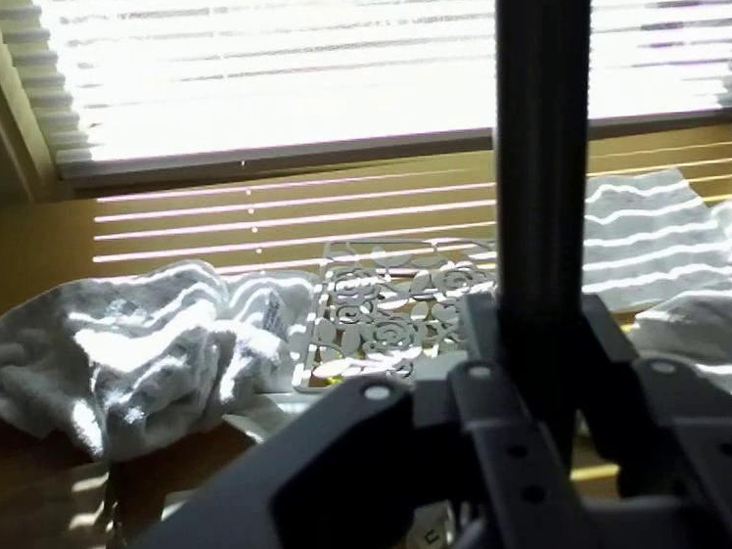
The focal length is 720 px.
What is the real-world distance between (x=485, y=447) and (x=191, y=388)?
392 millimetres

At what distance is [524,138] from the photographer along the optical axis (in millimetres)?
131

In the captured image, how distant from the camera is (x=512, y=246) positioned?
142 mm

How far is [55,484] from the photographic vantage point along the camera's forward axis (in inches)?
18.09

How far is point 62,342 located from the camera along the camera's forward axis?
525 mm

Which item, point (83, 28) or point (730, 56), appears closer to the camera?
point (83, 28)

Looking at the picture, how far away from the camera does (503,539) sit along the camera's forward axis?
0.262ft

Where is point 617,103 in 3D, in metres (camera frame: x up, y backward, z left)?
(0.191, -0.780, -0.279)

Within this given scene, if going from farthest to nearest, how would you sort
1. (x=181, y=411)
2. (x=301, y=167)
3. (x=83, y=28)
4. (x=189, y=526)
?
1. (x=301, y=167)
2. (x=83, y=28)
3. (x=181, y=411)
4. (x=189, y=526)

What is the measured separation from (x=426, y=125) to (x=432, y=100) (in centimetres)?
2.8

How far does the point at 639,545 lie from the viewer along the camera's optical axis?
3.44 inches

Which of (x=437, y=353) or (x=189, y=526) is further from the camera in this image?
(x=437, y=353)

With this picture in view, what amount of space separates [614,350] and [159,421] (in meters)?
0.38

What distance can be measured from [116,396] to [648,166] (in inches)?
20.83

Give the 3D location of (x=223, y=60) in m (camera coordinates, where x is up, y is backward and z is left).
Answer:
(0.210, -0.706, 0.139)

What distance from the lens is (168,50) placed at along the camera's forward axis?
0.69 meters

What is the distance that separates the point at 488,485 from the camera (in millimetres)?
91

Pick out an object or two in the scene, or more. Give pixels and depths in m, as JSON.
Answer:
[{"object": "white towel", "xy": [136, 355], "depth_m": 0.484}, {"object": "openwork panel", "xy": [392, 330], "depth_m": 0.512}]
